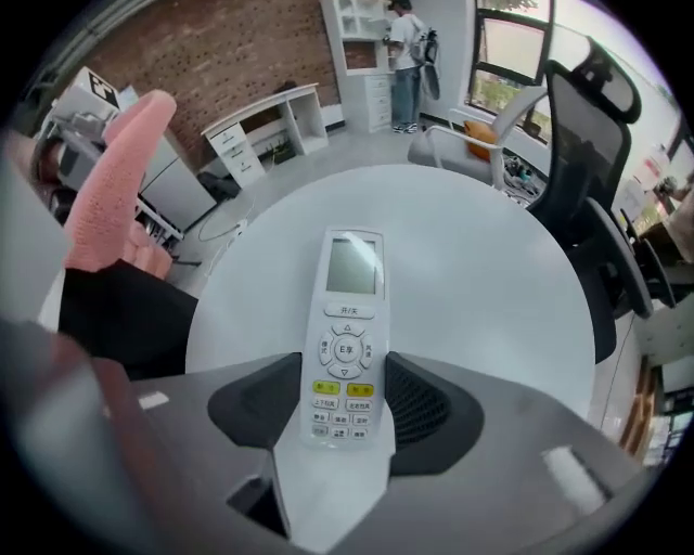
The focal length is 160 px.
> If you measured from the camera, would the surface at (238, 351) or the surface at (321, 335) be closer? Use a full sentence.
From the camera's viewpoint, the closer of the surface at (238, 351) and the surface at (321, 335) is the surface at (321, 335).
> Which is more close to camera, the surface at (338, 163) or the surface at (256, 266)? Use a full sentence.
In the depth comparison of the surface at (338, 163) and the surface at (256, 266), the closer one is the surface at (256, 266).
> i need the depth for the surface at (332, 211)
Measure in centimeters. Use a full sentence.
The camera sees the surface at (332, 211) at a depth of 19.0 centimeters.
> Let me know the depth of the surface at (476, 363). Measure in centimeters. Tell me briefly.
The surface at (476, 363) is at a depth of 9.9 centimeters.
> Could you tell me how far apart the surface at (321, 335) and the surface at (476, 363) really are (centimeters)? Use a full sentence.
A straight line from the surface at (321, 335) to the surface at (476, 363) would be 12.3 centimeters long.
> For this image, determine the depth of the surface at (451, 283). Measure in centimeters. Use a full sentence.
The distance between the lens and the surface at (451, 283) is 13.1 centimeters.
